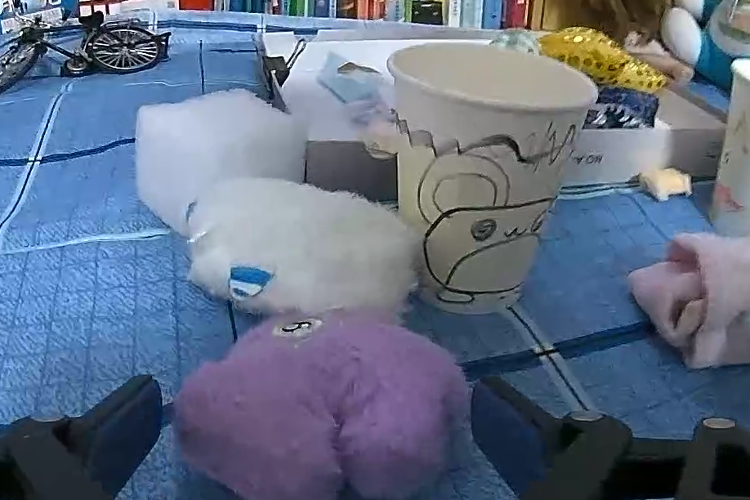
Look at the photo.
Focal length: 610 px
Using pixel coordinates with the origin at the top-left corner, does the doodled paper cup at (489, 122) have a larger x value than the toy bicycle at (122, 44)?
(A) no (B) yes
(B) yes
Trimming the picture from its left side, which would disappear sooner: the doodled paper cup or the toy bicycle?
(A) the doodled paper cup (B) the toy bicycle
(B) the toy bicycle
With equal real widths, which would appear wider in the image: the doodled paper cup or the toy bicycle?
(A) the toy bicycle (B) the doodled paper cup
(B) the doodled paper cup
Sorting by position in the frame with the highest in the image listed first, which of the toy bicycle or the doodled paper cup comes first?
(A) the toy bicycle (B) the doodled paper cup
(A) the toy bicycle
In a re-render with exponential distance fog, which would show stronger contrast, the doodled paper cup or the toy bicycle?
(A) the toy bicycle (B) the doodled paper cup
(B) the doodled paper cup
